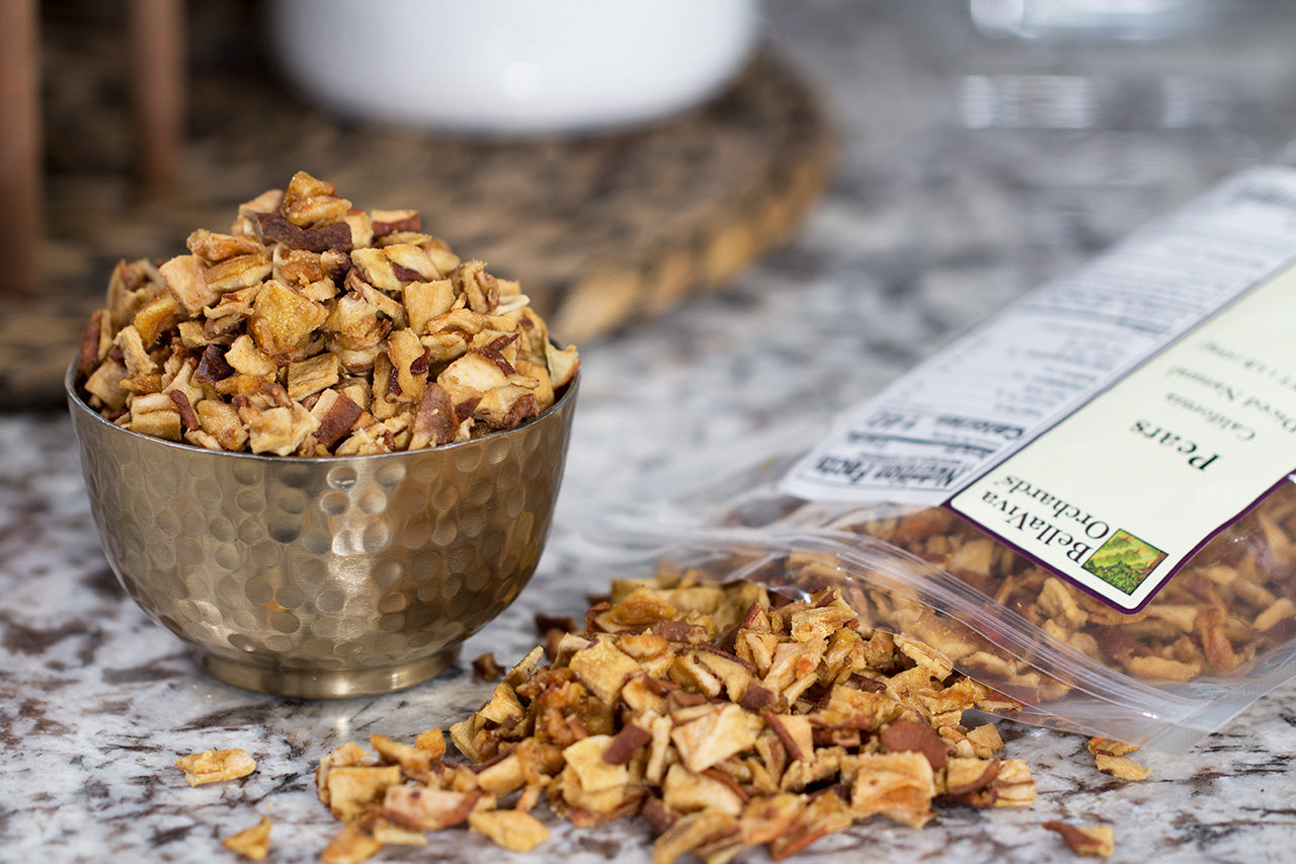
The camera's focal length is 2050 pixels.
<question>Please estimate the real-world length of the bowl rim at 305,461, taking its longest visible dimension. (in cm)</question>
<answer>10.9 cm or so.</answer>
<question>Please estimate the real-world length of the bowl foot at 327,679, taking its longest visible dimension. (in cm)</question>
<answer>5.8 cm or so.</answer>
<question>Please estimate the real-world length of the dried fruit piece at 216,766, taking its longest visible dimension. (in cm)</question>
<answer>1.7 cm or so.</answer>
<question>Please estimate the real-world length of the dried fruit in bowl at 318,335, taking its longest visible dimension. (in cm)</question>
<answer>10.8 cm or so.</answer>
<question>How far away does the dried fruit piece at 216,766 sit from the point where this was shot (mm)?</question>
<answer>448 mm or so.</answer>
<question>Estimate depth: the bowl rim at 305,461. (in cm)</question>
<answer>Looks like 42.7 cm.</answer>
